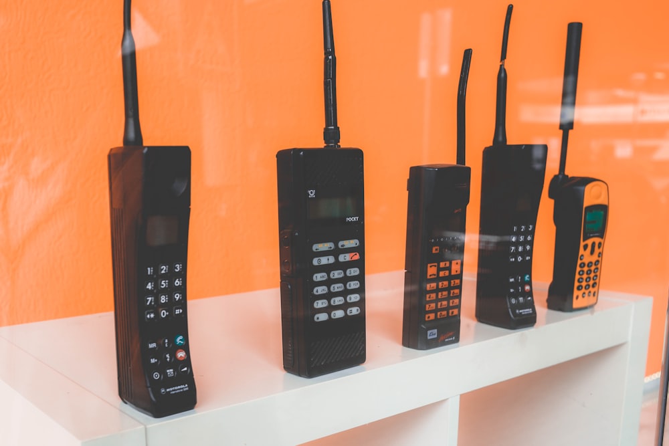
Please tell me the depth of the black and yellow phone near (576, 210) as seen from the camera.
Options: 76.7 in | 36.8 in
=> 36.8 in
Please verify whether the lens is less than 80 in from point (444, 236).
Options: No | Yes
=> Yes
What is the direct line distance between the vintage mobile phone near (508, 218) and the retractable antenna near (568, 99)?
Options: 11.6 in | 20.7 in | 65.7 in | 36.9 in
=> 11.6 in
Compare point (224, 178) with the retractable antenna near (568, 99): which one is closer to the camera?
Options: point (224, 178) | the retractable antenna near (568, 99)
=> point (224, 178)
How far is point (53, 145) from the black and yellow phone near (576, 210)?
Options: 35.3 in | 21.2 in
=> 21.2 in
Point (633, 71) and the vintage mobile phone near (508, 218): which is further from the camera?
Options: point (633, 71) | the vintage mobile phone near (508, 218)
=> point (633, 71)
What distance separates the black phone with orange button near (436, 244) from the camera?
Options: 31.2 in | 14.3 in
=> 31.2 in
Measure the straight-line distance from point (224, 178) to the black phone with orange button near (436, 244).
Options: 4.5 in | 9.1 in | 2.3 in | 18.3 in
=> 9.1 in
